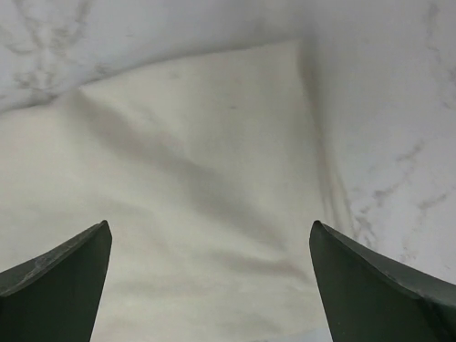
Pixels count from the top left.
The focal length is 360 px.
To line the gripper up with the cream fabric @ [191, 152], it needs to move 11 mm left.
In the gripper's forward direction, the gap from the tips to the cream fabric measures 74 mm.
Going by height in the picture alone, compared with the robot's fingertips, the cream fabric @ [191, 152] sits higher.
